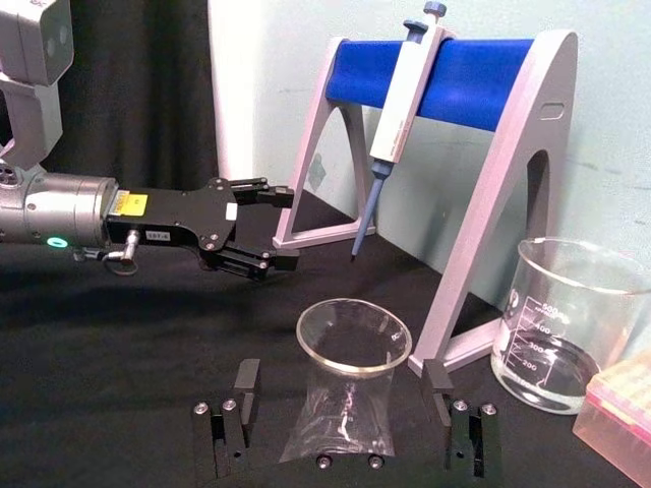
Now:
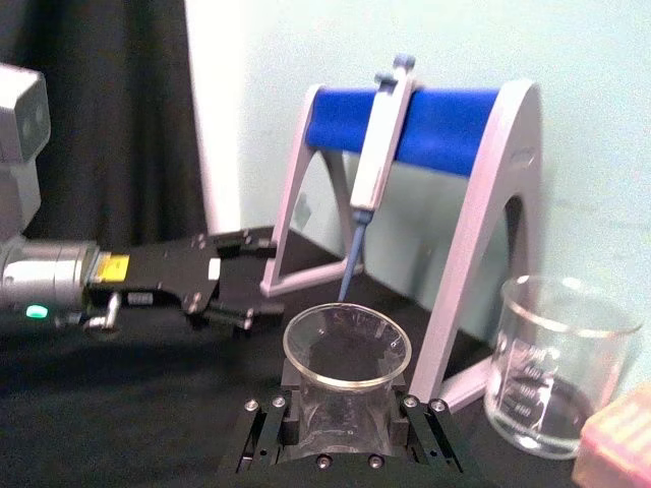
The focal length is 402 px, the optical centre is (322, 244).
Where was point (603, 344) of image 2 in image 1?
[618, 304]
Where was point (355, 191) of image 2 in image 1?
[374, 146]
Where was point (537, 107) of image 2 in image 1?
[573, 57]
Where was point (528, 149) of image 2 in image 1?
[559, 102]
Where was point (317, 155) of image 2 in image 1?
[336, 112]
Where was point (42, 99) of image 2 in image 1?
[65, 19]
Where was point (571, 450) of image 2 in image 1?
[573, 407]
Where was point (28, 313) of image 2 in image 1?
[50, 242]
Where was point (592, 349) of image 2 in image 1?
[605, 309]
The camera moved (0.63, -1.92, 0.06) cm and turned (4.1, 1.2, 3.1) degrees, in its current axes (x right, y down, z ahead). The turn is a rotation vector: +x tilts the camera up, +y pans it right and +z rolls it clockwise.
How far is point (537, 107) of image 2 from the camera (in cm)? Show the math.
Match in image 1: (573, 57)
Lens distortion: small
Corrected for the turn = (573, 57) rotated by (-4.1, -1.2, -3.1) degrees = (545, 81)
Parallax in y = 81 - 107 = -26 px
Pixels from centre = 81 - 244 = -163 px
Depth = (focal length · move down - pixels from centre · move ahead) / parallax = (402 · (-1.92) - (-163) · 0.06) / (-26) = (-771.84 - (-9.78)) / (-26) = -762.06 / (-26) = 29.3 cm
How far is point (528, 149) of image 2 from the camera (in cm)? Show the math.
Match in image 1: (559, 102)
Lens distortion: small
Corrected for the turn = (559, 102) rotated by (-4.1, -1.2, -3.1) degrees = (536, 123)
Parallax in y = 123 - 149 = -26 px
Pixels from centre = 123 - 244 = -121 px
Depth = (focal length · move down - pixels from centre · move ahead) / parallax = (402 · (-1.92) - (-121) · 0.06) / (-26) = (-771.84 - (-7.26)) / (-26) = -764.58 / (-26) = 29.4 cm
